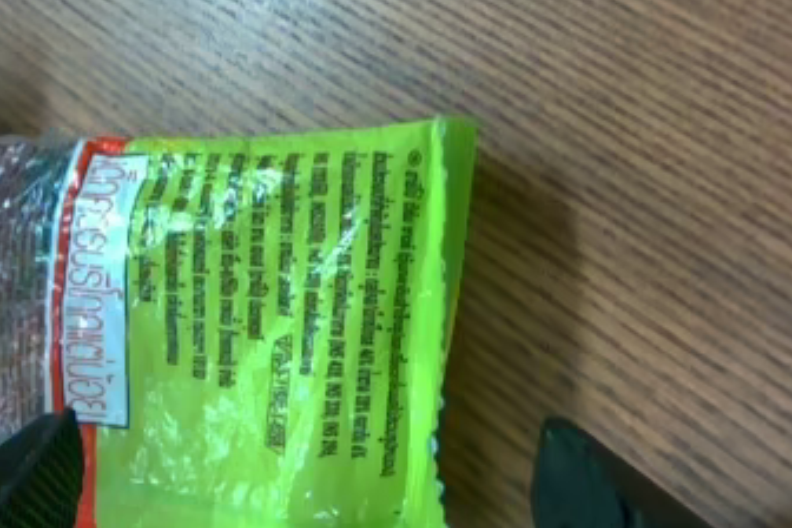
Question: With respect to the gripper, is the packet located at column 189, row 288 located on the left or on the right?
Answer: left

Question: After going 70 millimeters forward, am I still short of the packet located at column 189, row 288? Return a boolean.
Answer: False

